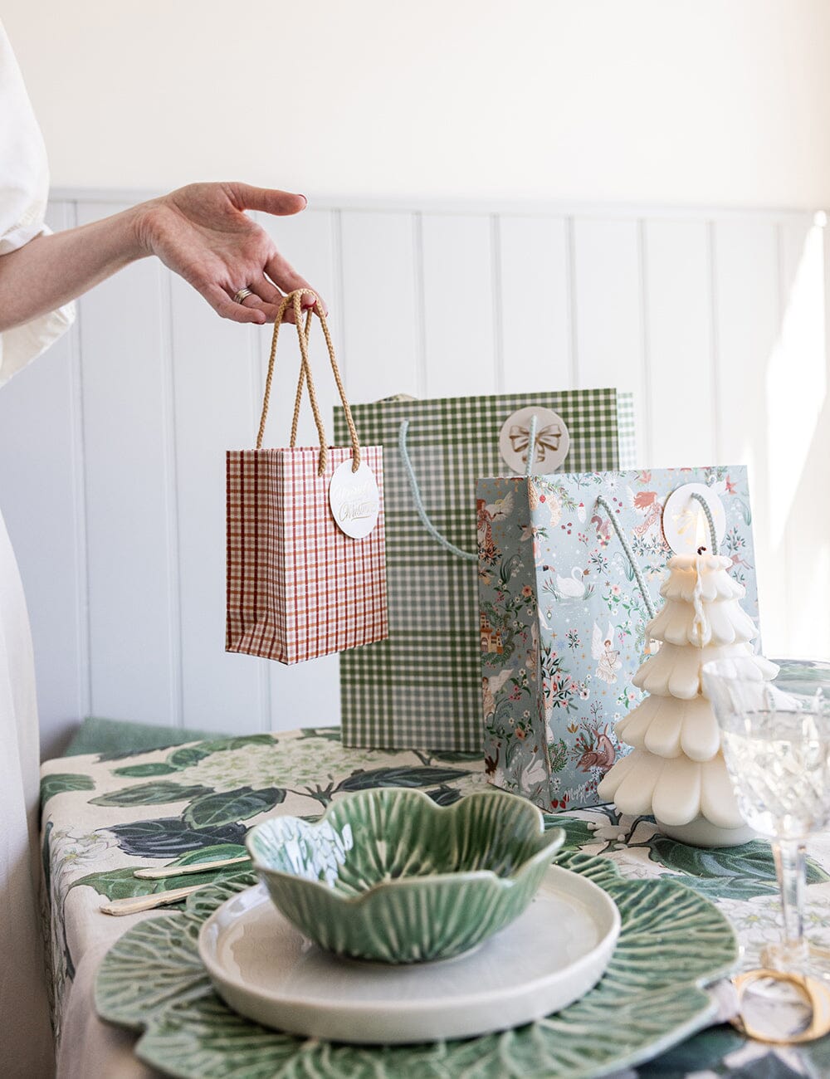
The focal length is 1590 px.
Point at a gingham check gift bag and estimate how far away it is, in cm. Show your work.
Position in the image: (306, 535)
Edges: (300, 292), (304, 658)
Apparent size = √((304 − 300)² + (658 − 292)²) = 366 px
Physical size ≈ 24.8 cm
Distance = focal length × physical size ÷ apparent size = 1590 × 24.8 ÷ 366 = 107.7 cm
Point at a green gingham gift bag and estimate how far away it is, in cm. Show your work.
Position in the image: (445, 547)
Edges: (373, 744), (516, 395)
Apparent size = √((516 − 373)² + (744 − 395)²) = 377 px
Physical size ≈ 29.6 cm
Distance = focal length × physical size ÷ apparent size = 1590 × 29.6 ÷ 377 = 124.8 cm
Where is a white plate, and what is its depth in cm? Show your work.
Position in the image: (416, 988)
Edges: (215, 982), (610, 956)
Apparent size = √((610 − 215)² + (982 − 956)²) = 396 px
Physical size ≈ 19.4 cm
Distance = focal length × physical size ÷ apparent size = 1590 × 19.4 ÷ 396 = 77.9 cm
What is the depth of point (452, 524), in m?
1.240
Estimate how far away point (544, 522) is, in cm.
107.7
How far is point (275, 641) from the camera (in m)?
1.060
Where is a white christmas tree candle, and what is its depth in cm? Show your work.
Position in the image: (682, 709)
Edges: (671, 834), (701, 551)
Apparent size = √((701 − 671)² + (834 − 551)²) = 285 px
Physical size ≈ 17.5 cm
Distance = focal length × physical size ÷ apparent size = 1590 × 17.5 ÷ 285 = 97.6 cm
